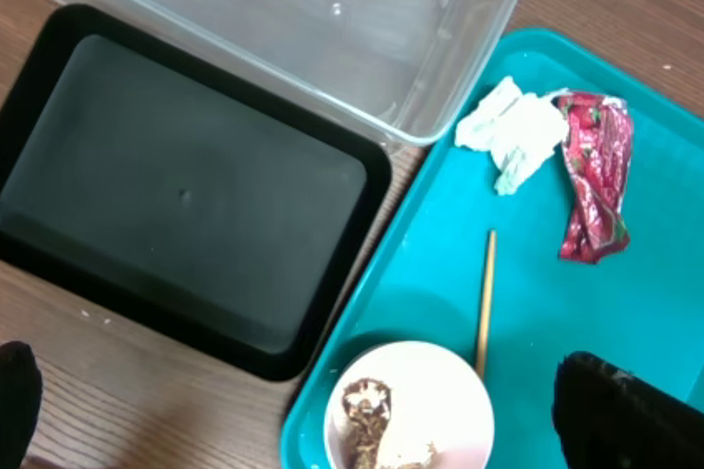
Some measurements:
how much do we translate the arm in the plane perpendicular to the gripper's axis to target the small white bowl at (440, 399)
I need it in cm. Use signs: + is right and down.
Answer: 10.5, 24.8
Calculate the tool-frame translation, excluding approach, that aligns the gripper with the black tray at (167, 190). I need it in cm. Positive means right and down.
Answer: -10.1, 11.4
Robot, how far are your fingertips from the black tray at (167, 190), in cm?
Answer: 33.4
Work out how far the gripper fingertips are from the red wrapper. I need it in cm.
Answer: 40.8
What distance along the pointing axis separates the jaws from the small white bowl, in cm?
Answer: 21.8
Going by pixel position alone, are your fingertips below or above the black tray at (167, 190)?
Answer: below
